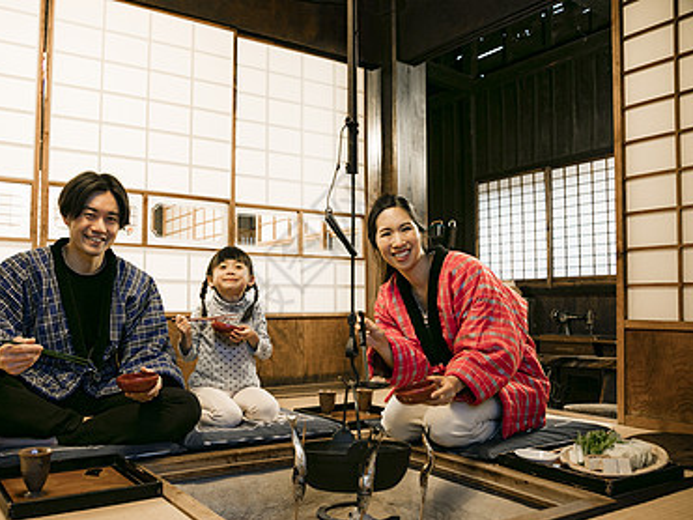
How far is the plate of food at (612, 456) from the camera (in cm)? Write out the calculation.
Edge pixels: (564, 447), (667, 464)
Actual size ≈ 38.1 cm
Apparent size = √((667 - 564)² + (464 - 447)²) = 104 px
Focal length ≈ 560 px
Distance from the camera = focal length × actual size / apparent size = 560 × 38.1 / 104 = 205.2 cm
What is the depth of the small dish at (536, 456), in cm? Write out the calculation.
Edge pixels: (513, 452), (559, 459)
Actual size ≈ 17.8 cm
Apparent size = √((559 - 513)² + (459 - 452)²) = 47 px
Distance from the camera = focal length × actual size / apparent size = 560 × 17.8 / 47 = 212.1 cm
